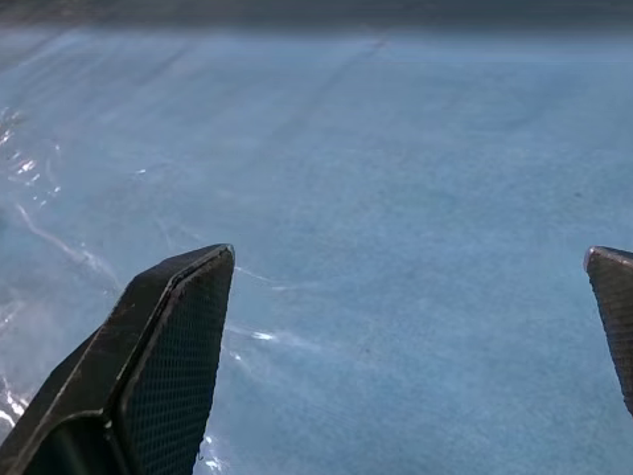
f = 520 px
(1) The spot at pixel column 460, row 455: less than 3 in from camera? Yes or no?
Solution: No.
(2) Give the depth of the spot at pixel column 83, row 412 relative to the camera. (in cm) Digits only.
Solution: 6.0
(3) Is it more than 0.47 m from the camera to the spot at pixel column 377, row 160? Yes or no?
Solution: No.
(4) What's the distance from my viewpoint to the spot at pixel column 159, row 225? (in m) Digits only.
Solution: 0.284
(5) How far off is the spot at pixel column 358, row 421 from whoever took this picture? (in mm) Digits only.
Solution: 166
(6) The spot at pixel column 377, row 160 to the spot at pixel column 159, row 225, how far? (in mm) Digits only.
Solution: 121
